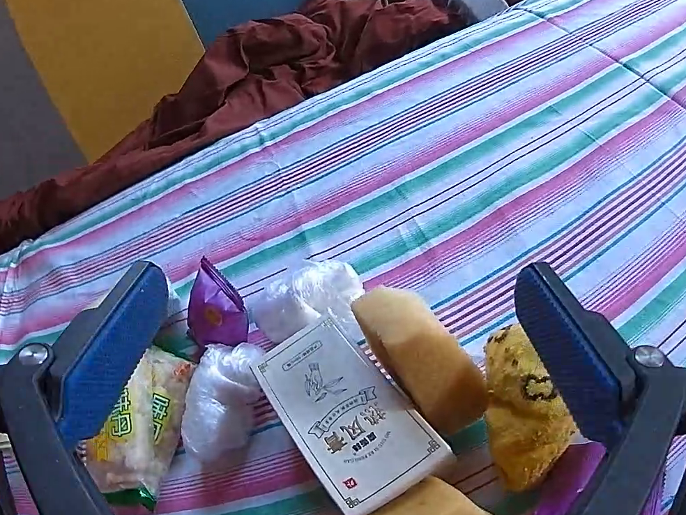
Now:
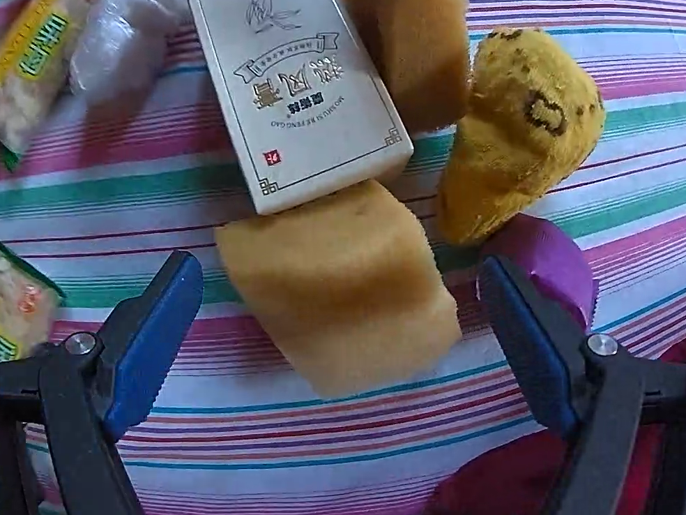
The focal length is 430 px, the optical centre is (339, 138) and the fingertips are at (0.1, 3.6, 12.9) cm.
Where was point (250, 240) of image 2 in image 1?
out of view
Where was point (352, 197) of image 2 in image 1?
[415, 493]
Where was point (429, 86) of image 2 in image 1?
[449, 399]
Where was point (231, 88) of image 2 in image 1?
[309, 443]
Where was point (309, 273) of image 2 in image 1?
out of view
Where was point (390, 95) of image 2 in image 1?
[424, 417]
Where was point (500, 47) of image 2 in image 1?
[495, 350]
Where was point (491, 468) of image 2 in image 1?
out of view
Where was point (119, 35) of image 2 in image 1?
[215, 412]
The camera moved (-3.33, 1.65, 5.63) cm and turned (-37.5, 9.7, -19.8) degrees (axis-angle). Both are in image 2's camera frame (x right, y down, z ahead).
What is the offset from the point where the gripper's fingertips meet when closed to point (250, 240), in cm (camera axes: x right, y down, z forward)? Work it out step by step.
In image 1: out of view, so can't triangulate
Depth by eye ≈ 12.5 cm
Right of the camera ≈ -2.7 cm
Down from the camera ≈ 3.1 cm
Offset = (right, down, depth) - fingertips = (-2.7, 3.1, 12.5) - (0.1, 3.6, 12.9) = (-2.8, -0.5, -0.4) cm
Is that point where the fingertips would close? maybe
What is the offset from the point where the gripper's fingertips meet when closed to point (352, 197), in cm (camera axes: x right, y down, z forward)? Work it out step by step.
In image 1: (415, 493)
Lens distortion: too large to triangulate
Depth by eye ≈ 13.0 cm
Right of the camera = (x - centre x) · depth / focal length = (352 - 339) · 13.0 / 430 = 0.4 cm
Down from the camera = (y - centre y) · depth / focal length = (197 - 138) · 13.0 / 430 = 1.8 cm
Offset = (right, down, depth) - fingertips = (0.4, 1.8, 13.0) - (0.1, 3.6, 12.9) = (0.3, -1.8, 0.1) cm
Is that point where the fingertips would close? maybe
